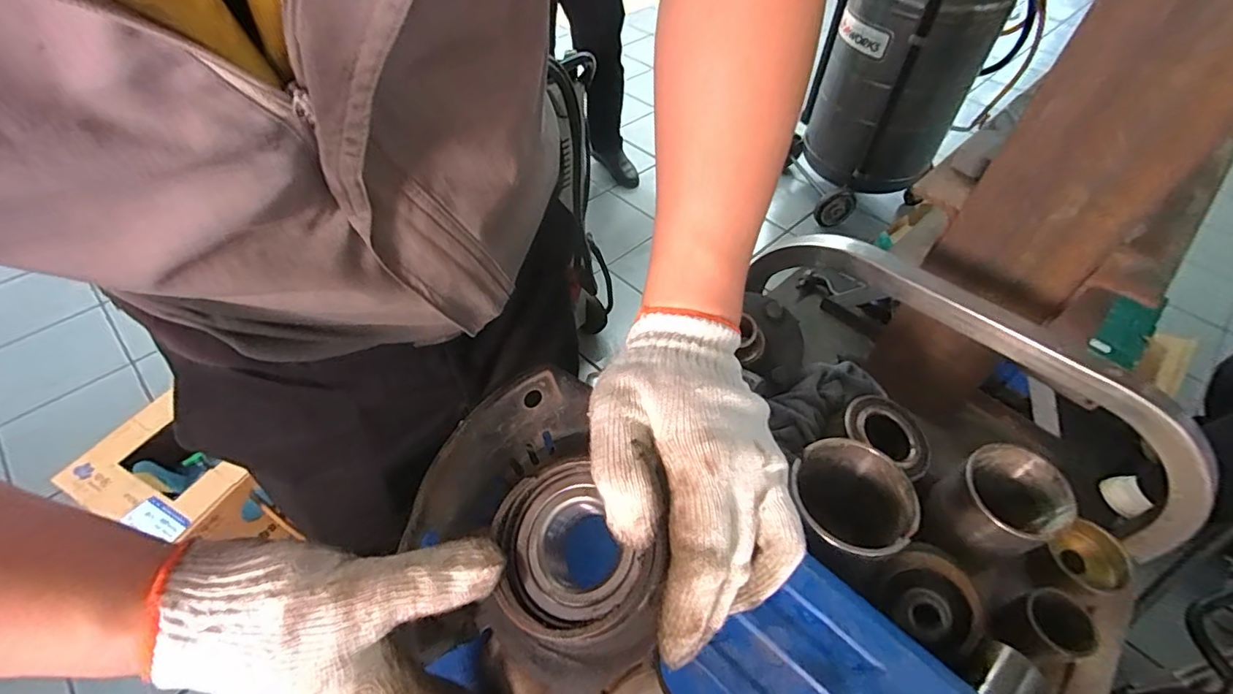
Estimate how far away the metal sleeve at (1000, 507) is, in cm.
40.1
